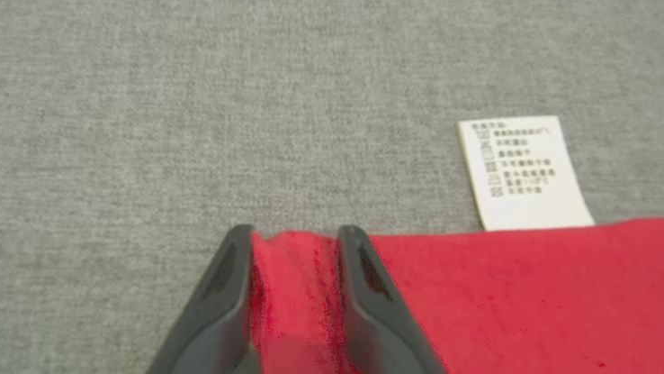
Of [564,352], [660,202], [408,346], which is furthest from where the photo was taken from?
[660,202]

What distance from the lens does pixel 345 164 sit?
0.351 feet

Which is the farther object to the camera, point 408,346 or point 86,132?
point 86,132

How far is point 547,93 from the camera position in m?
0.13

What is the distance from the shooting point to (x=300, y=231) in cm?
9.7

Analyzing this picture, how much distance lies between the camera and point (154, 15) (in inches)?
4.71

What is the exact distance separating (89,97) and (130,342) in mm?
62

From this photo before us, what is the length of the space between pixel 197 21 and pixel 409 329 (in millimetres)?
98

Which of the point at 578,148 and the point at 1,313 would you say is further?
the point at 578,148

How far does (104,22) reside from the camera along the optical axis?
0.380ft

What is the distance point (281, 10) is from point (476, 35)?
57mm

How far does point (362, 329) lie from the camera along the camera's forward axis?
3.03 inches

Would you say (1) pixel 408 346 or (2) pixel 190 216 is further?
(2) pixel 190 216

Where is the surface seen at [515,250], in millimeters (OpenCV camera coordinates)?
(42, 14, 104)

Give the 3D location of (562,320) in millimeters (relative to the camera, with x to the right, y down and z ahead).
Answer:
(50, 29, 98)

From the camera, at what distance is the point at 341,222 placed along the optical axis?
10.0 centimetres

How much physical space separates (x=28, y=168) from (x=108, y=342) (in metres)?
0.05

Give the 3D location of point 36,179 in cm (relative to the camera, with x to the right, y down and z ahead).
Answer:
(-6.7, -0.2, 9.3)

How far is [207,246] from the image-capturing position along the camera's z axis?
3.65 inches

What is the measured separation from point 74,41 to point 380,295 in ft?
0.34

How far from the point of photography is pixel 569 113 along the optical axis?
125 millimetres

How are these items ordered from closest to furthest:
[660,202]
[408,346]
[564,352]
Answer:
[408,346] < [564,352] < [660,202]

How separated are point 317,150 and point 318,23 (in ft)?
0.14
